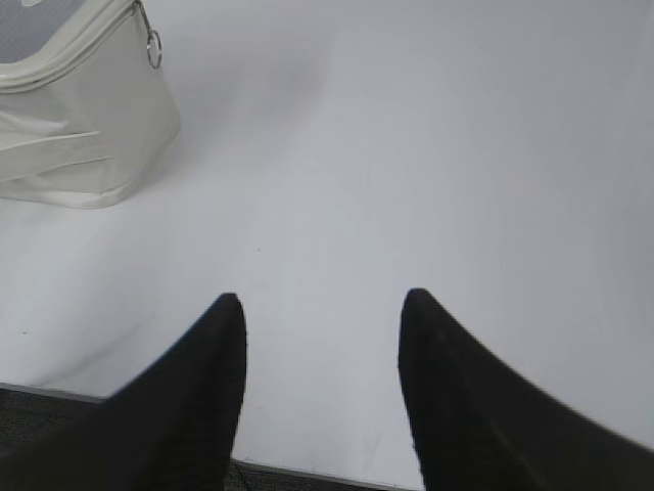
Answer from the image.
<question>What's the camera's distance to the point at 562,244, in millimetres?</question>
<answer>379 millimetres</answer>
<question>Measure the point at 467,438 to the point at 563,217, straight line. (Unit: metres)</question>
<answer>0.363 metres</answer>
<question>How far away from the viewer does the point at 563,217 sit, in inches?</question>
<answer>15.5 inches</answer>
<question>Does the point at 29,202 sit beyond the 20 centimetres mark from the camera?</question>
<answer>Yep</answer>
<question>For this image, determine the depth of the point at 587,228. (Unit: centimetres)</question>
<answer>38.7 centimetres</answer>
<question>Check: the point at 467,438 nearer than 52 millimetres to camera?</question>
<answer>Nope</answer>
